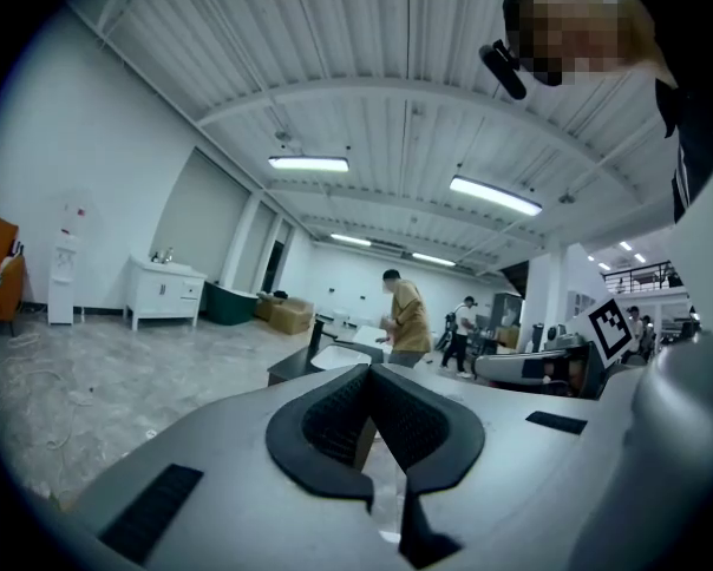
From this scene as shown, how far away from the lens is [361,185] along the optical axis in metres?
2.774

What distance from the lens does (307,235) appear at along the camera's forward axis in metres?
5.271

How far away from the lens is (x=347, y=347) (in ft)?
4.101

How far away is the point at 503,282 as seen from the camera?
448.7 centimetres

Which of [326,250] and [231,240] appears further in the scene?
[326,250]

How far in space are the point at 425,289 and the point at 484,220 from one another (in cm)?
270.2

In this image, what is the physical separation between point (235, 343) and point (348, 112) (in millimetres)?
3198

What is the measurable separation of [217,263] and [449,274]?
223.83 inches

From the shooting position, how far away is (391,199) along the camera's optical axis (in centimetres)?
279.2

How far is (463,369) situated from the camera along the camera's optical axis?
3.180 m

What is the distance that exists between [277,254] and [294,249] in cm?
48.7

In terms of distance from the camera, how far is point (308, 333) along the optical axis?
3917 mm

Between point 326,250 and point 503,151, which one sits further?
point 326,250

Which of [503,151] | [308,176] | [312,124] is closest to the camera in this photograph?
[503,151]

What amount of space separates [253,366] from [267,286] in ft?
10.753

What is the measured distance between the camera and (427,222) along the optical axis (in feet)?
11.172

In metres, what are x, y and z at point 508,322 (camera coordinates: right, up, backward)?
(3.604, -0.934, -3.437)

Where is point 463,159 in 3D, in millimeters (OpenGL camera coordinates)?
(1225, 1452, -1591)

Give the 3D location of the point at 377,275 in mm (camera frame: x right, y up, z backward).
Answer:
(593, 288, -5090)

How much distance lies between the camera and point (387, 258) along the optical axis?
16.447 ft

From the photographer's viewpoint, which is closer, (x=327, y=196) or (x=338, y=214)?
(x=327, y=196)

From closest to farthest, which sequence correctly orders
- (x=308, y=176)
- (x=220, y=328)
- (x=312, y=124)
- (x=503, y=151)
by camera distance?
1. (x=503, y=151)
2. (x=312, y=124)
3. (x=220, y=328)
4. (x=308, y=176)

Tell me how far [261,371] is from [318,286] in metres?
3.615
